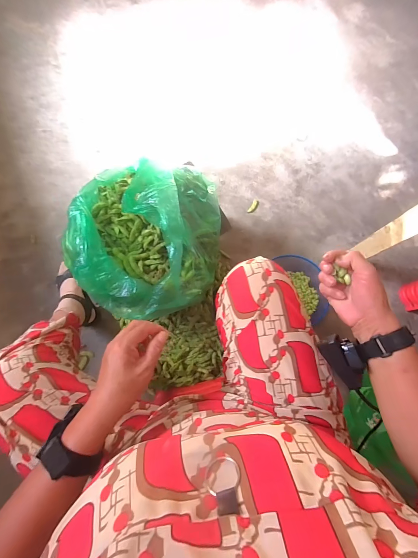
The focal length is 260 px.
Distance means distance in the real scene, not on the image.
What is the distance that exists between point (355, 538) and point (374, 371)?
0.222 metres

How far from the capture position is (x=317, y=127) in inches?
41.18

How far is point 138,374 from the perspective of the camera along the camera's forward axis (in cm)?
32.2

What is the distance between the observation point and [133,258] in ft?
1.897

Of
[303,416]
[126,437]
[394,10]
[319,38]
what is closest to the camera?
[303,416]

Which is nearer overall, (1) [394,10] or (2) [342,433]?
(2) [342,433]

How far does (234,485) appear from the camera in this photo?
20.5 centimetres

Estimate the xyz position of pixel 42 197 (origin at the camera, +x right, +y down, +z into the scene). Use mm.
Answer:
(-582, -285, 907)

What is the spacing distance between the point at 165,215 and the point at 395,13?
180.0cm

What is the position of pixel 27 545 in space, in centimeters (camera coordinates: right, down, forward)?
(-16.6, 24.4, 23.8)

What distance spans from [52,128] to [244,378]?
118.6 cm

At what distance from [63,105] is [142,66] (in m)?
0.383

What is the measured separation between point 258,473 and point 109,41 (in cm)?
161.2

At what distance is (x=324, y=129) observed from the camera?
1039 mm

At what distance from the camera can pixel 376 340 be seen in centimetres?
33.5

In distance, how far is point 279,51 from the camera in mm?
1153

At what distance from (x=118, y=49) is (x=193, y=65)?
0.339 metres

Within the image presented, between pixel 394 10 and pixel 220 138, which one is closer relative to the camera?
pixel 220 138

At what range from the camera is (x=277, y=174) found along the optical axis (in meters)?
1.009

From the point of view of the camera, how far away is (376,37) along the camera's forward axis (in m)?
1.227

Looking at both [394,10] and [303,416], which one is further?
[394,10]

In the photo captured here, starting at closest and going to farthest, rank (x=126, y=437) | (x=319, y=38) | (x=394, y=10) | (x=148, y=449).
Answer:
(x=148, y=449), (x=126, y=437), (x=319, y=38), (x=394, y=10)

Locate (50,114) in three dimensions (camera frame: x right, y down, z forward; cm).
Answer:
(-63.5, -65.6, 103.8)
